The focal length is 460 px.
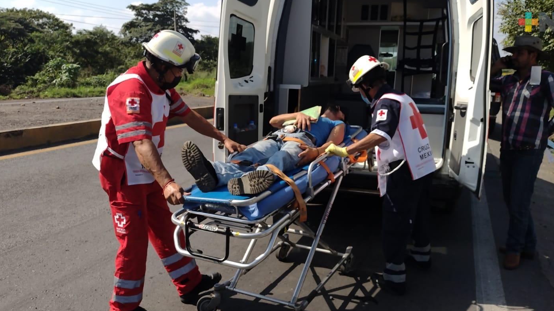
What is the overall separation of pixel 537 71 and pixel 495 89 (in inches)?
30.7

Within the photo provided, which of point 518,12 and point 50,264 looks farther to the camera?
point 518,12

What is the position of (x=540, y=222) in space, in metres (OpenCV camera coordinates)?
(3.01, 0.76, 5.23)

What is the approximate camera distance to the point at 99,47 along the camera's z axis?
33173 mm

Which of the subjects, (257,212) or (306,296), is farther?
(306,296)

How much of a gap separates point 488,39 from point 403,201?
1.42 meters

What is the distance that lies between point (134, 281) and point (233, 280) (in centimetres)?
66

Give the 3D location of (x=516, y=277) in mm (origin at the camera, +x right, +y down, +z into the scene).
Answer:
(2010, 1025, 3836)

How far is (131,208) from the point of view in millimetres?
2938

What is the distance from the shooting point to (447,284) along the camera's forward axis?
371 centimetres

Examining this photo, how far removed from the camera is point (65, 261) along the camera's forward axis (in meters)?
3.88

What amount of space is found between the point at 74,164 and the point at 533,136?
248 inches

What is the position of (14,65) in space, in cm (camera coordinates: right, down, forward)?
(-1364, -468, 2376)

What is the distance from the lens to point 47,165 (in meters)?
6.95

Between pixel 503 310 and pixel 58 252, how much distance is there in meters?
3.65

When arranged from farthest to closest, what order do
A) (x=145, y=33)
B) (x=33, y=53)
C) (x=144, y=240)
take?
(x=145, y=33), (x=33, y=53), (x=144, y=240)

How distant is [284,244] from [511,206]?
6.68ft

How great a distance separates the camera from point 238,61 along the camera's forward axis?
4655 mm

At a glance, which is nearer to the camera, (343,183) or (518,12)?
(343,183)

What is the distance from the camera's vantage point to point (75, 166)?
705 centimetres

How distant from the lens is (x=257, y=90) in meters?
4.81

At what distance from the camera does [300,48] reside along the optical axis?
5.32 m

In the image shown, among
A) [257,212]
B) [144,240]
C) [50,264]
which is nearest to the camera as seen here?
[257,212]
